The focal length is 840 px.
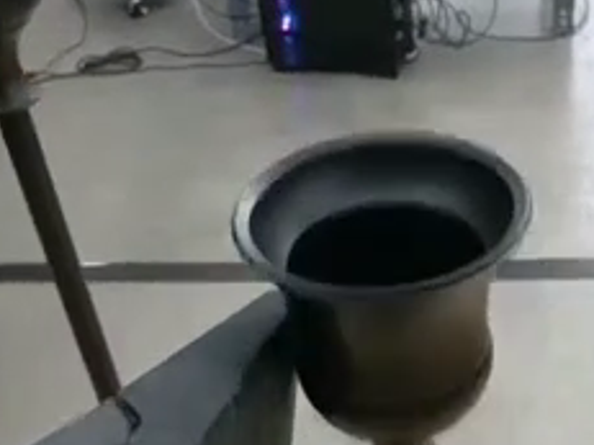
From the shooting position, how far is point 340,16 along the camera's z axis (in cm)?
260.6

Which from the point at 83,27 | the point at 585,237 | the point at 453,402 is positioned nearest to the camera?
the point at 453,402

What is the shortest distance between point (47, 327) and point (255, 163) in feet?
2.434

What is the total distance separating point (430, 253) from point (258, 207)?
0.024 m

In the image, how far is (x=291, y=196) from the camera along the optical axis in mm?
107

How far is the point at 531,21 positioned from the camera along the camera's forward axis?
2.840 metres

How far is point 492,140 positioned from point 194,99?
992 mm

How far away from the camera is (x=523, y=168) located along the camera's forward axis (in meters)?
2.156

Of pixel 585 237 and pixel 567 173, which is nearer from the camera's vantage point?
pixel 585 237

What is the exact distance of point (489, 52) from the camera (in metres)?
2.735

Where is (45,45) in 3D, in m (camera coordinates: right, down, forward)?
(-0.939, -0.670, 3.215)

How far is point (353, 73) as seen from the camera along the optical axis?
2.723m

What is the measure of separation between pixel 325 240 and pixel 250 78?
107.64 inches

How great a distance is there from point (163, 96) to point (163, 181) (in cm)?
51.7

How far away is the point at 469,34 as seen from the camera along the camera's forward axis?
9.196 feet

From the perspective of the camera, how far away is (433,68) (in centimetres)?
268.2

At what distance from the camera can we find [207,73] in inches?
113.18

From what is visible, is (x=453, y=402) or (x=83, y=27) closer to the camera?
(x=453, y=402)

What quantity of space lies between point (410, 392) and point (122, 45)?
3168mm

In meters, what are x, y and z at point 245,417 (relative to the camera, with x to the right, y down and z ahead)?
(-0.005, 0.019, 0.082)

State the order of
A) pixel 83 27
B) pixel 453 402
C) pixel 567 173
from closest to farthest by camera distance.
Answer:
pixel 453 402, pixel 567 173, pixel 83 27

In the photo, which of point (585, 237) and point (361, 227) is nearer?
point (361, 227)

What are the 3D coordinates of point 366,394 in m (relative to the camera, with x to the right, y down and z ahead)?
(0.008, 0.020, 0.099)
